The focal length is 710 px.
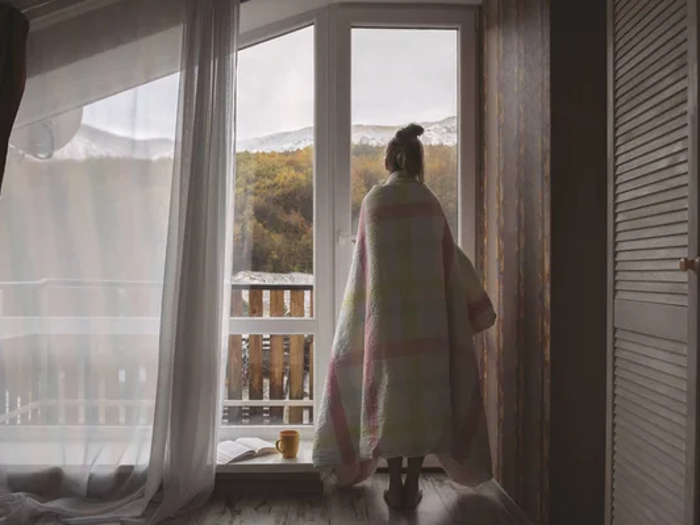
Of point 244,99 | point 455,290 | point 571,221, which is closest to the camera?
point 571,221

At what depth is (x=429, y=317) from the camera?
2451 mm

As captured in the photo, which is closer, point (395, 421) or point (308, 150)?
point (395, 421)

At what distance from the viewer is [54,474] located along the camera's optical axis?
2602 millimetres

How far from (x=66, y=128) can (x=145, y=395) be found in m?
1.03

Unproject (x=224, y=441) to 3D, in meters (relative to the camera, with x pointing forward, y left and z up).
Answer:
(2.90, 0.51, -0.73)

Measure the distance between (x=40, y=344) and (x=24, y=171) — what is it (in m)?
0.64

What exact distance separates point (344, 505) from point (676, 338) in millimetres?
1515

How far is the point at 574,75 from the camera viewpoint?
209cm

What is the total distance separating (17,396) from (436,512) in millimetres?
1580

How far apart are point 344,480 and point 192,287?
3.07 feet

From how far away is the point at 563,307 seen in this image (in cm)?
209

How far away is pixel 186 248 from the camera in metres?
2.60

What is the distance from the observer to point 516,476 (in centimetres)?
246

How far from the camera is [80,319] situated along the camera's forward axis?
8.62 feet

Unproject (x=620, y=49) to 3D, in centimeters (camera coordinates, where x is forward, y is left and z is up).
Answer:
(175, -67, 53)

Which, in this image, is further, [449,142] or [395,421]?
[449,142]

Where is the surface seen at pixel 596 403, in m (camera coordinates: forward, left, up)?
(2.09, -0.73, -0.42)

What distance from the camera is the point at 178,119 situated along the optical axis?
2.63m

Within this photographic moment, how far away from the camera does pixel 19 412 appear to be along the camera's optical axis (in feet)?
8.61

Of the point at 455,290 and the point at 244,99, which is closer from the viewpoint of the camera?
the point at 455,290

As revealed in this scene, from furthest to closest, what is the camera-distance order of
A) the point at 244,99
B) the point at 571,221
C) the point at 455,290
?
the point at 244,99, the point at 455,290, the point at 571,221

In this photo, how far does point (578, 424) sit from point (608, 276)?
0.54 meters
